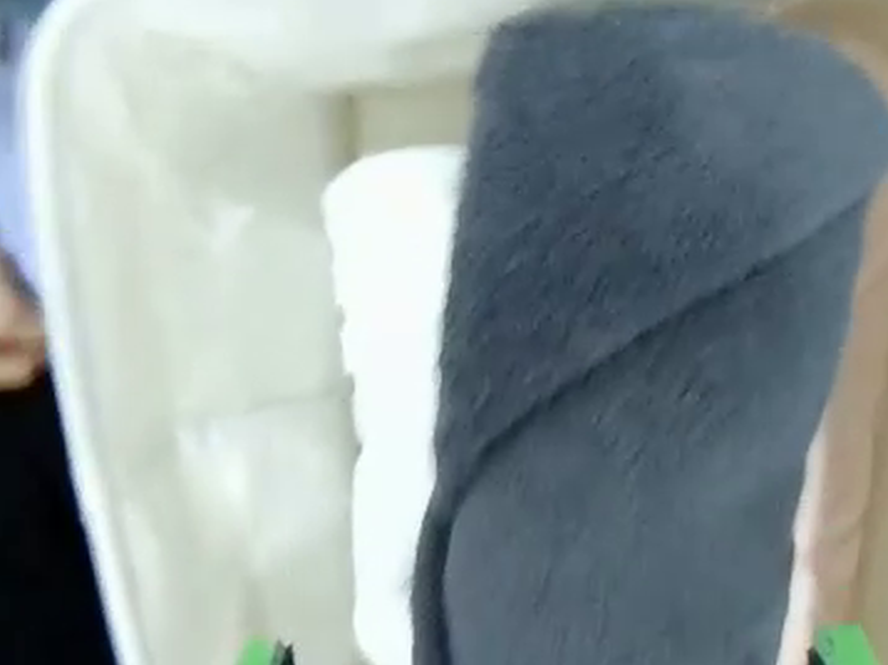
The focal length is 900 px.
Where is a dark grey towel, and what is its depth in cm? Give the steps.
Position in the image: (653, 440)
Edges: (435, 451), (798, 504)
Size in pixels = √((798 − 435)² + (504 − 451)²) = 367 px
Physical size ≈ 6.7 cm
Depth = focal length × physical size / size in pixels = 900 × 6.7 / 367 = 16.4 cm
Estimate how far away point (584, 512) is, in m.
0.15
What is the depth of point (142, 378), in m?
0.24
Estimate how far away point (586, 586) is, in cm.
15.7
